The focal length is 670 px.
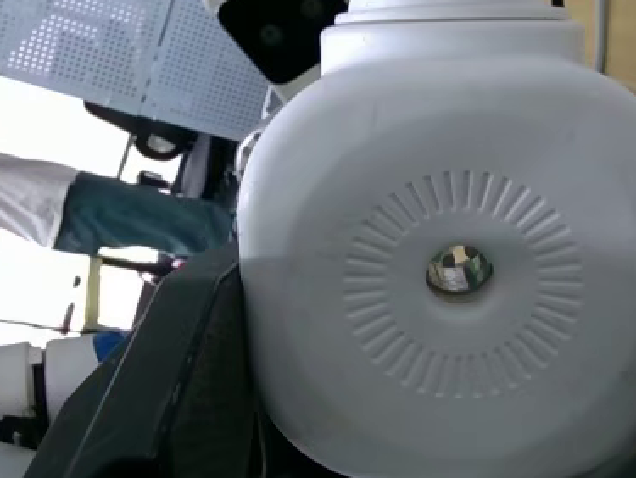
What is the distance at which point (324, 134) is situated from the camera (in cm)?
7.8

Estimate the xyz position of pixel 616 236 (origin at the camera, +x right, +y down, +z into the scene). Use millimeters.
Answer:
(36, 0, 77)

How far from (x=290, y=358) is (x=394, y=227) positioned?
21 mm

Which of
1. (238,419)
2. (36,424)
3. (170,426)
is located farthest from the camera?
(36,424)

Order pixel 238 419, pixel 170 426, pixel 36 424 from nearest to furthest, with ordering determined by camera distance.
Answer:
pixel 170 426 < pixel 238 419 < pixel 36 424

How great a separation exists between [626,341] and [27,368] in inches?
14.84

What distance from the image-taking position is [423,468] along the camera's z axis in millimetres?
88

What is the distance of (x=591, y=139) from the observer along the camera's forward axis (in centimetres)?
7.5

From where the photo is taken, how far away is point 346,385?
87mm

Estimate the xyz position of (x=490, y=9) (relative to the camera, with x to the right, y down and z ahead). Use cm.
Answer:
(2.1, -2.8, 7.8)

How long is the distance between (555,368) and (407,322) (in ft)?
0.065

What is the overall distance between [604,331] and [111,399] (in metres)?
0.057

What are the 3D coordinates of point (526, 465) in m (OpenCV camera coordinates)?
(0.028, 0.030, 0.087)

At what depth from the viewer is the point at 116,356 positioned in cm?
7.2

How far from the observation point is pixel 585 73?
7.5 centimetres

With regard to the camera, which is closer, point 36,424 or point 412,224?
point 412,224

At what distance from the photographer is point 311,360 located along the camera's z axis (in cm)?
8.6

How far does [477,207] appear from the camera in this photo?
79 millimetres

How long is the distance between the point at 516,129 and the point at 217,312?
0.041m

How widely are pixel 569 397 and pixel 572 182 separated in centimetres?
2.8

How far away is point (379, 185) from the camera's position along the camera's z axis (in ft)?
0.258

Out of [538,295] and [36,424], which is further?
[36,424]
